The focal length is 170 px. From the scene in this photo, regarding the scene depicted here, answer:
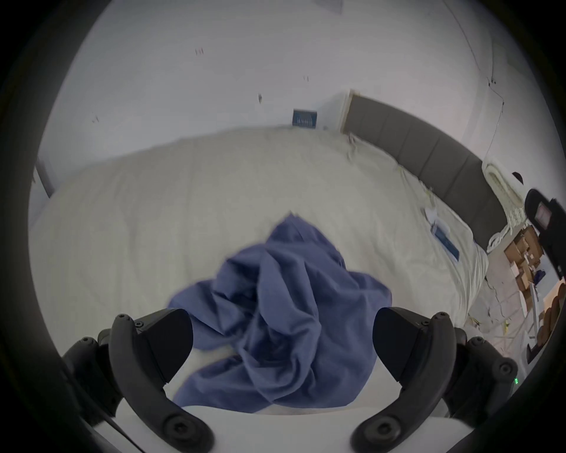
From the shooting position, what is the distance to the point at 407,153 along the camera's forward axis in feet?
2.042

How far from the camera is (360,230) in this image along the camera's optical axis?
37.2 cm

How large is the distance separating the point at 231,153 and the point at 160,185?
282 mm

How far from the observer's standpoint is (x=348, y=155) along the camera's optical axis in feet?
2.204

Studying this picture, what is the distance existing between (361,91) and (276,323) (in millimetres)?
1460

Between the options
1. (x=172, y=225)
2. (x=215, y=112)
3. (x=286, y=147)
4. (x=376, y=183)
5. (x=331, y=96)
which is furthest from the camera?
(x=331, y=96)

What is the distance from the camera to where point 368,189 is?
1.641 feet

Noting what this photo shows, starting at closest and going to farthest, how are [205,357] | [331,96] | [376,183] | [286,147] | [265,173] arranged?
1. [205,357]
2. [265,173]
3. [376,183]
4. [286,147]
5. [331,96]

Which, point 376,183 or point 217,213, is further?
point 376,183

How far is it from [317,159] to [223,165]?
346mm

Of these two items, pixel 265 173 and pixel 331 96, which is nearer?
pixel 265 173

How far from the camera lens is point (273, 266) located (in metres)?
0.186

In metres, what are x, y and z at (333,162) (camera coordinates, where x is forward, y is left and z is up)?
(0.598, -0.192, 0.252)

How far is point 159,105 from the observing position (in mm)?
551

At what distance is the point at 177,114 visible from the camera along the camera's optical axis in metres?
0.638

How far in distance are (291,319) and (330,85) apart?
1.257 meters

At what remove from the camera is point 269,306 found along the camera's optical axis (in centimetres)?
16.3

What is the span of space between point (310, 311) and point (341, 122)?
4.112ft

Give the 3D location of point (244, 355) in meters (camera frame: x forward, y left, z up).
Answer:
(0.141, 0.042, -0.136)

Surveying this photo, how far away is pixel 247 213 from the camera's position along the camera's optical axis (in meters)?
0.359

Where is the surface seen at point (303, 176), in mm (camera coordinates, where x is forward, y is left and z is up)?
(491, -60, 153)

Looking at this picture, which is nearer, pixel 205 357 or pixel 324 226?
pixel 205 357

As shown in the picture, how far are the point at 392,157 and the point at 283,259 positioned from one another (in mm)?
866
